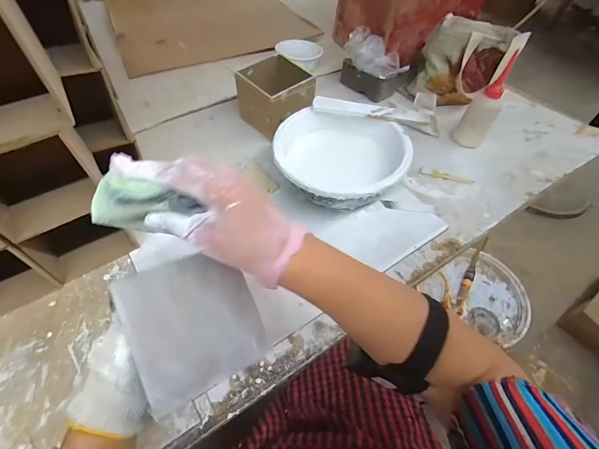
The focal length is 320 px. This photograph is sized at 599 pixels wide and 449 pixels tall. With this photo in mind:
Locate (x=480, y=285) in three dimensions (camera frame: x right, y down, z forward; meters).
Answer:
(0.503, 0.170, 0.901)

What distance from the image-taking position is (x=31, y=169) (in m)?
0.442

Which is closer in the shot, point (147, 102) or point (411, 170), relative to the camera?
point (411, 170)

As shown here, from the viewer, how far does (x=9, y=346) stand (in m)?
0.405

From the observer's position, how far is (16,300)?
1.454 ft

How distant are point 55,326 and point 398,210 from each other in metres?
0.526

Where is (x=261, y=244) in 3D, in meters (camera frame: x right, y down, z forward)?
(-0.029, 0.015, 0.250)

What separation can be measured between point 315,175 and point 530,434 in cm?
44.1

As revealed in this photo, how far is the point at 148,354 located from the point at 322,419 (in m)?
0.340

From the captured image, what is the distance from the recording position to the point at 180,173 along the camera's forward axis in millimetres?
238

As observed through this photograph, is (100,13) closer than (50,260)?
No

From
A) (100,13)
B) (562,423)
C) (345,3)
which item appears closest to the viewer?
(562,423)

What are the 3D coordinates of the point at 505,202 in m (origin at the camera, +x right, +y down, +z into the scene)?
(0.358, -0.038, 0.566)

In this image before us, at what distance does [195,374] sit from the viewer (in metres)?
0.260

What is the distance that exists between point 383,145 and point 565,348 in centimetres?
99.5

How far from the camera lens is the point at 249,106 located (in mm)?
641

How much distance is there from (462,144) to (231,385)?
61.2 centimetres

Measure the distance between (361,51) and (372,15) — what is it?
0.356 feet

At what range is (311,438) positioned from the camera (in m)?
0.440

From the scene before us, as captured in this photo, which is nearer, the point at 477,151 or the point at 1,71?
the point at 1,71

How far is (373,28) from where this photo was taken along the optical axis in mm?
752

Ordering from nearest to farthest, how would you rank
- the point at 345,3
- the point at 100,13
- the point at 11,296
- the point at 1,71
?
the point at 1,71
the point at 11,296
the point at 345,3
the point at 100,13

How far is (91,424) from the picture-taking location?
0.251 meters
